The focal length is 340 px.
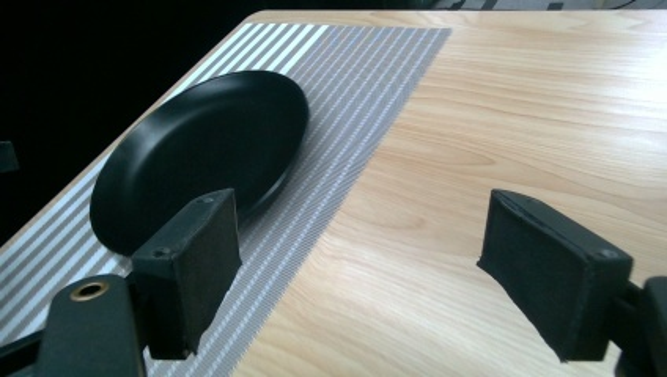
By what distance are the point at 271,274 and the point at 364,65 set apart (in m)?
0.226

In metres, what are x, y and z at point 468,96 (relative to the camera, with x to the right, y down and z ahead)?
(0.109, -0.074, 0.275)

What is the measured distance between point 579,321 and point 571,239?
0.015 m

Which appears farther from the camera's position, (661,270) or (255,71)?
(255,71)

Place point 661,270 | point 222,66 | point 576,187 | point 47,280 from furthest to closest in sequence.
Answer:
point 222,66 → point 47,280 → point 576,187 → point 661,270

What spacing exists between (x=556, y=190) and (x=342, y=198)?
137 millimetres

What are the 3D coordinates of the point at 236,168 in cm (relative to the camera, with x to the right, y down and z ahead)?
(-8.6, -1.7, 30.7)

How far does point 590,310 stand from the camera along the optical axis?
6.3 cm

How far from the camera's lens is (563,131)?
0.230 meters

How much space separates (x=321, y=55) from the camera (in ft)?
1.243

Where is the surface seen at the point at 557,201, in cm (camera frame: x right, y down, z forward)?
(13.4, 0.8, 20.3)

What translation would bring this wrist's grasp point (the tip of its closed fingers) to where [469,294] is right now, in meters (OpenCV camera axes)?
(0.066, 0.052, 0.075)

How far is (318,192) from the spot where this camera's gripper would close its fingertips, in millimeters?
152

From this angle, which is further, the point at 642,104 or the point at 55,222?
the point at 55,222

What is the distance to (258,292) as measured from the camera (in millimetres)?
228

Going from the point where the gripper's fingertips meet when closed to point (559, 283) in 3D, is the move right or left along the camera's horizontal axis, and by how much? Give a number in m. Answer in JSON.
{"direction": "right", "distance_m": 0.037}

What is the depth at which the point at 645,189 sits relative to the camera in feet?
0.628

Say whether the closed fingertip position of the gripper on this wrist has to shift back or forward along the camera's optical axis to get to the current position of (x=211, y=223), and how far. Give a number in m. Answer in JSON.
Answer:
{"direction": "back", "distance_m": 0.033}

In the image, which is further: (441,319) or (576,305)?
(441,319)

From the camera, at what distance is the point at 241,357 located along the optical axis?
20.6 centimetres

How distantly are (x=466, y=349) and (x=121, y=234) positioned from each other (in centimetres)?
26.4

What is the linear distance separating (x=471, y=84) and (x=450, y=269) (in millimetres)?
165

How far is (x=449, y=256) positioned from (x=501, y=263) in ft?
0.395

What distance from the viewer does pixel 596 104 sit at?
0.768ft

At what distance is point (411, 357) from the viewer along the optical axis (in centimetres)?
17.8

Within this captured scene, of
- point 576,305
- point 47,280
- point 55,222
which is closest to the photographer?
point 576,305

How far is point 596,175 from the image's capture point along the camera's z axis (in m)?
0.205
